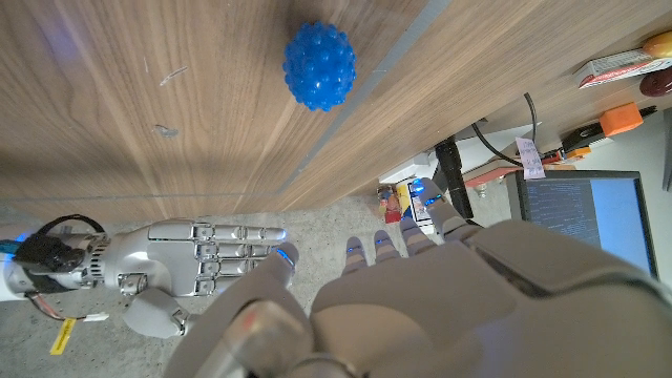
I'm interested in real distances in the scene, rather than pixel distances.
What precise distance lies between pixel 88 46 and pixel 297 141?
23.3 centimetres

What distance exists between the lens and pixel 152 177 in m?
0.413

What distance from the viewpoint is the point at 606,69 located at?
383 mm

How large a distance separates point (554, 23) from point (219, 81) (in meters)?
0.345

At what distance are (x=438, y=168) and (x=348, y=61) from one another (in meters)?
0.476

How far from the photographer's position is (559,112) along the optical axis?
0.576 metres

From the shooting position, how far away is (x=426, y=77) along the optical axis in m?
0.282

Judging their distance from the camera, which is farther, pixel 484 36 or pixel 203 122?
pixel 203 122

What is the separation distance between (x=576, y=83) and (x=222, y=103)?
58.8 cm

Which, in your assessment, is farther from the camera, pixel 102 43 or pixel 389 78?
pixel 389 78

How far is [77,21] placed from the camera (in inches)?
6.38

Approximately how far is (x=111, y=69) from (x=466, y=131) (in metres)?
0.606

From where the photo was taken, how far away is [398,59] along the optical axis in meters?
0.245

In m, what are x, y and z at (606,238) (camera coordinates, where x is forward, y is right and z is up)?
(0.569, 0.658, -0.086)

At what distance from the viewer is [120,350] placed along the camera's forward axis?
57.1cm

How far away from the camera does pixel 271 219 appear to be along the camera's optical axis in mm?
836

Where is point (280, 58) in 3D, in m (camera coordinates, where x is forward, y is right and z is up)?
(0.219, -0.053, 0.123)

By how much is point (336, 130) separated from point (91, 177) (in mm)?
401

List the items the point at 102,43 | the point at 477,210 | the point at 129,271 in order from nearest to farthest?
the point at 102,43, the point at 129,271, the point at 477,210

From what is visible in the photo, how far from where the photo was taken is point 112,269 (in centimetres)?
26.8

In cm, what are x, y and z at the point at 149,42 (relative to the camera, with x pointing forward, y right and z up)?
(18.4, -14.8, 11.5)

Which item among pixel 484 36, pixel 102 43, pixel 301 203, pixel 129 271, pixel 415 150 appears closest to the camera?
pixel 102 43

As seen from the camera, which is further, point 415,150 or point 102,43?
point 415,150
